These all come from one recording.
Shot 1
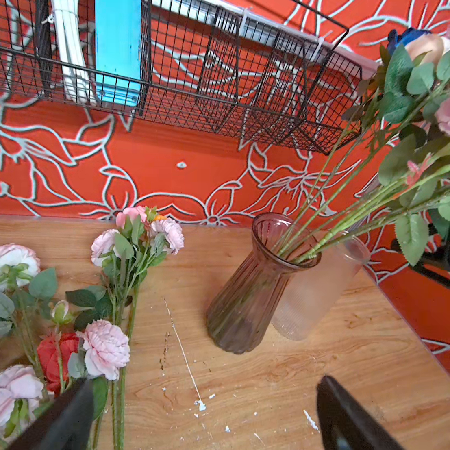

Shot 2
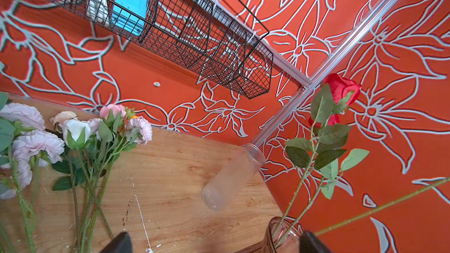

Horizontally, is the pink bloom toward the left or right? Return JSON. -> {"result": "left"}
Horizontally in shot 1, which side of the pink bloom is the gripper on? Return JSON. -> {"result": "right"}
